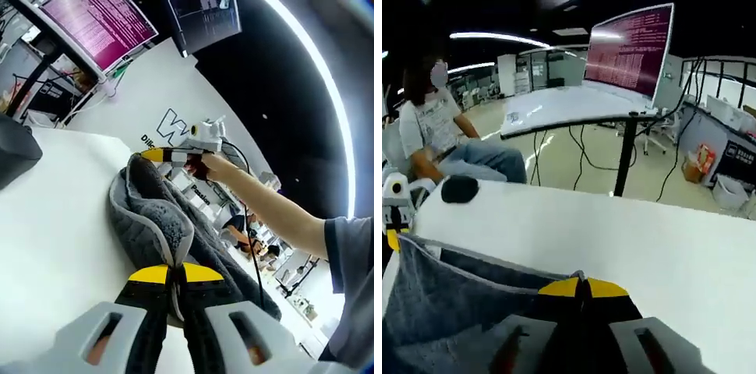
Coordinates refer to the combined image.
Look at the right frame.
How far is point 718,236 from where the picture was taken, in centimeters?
18.2 centimeters
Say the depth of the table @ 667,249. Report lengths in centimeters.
18.1 centimeters
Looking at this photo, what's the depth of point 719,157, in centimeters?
108.7 centimeters
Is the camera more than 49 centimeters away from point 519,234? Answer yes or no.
no
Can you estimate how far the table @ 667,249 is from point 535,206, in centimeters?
20.4 centimeters
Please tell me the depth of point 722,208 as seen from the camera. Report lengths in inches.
42.8 inches
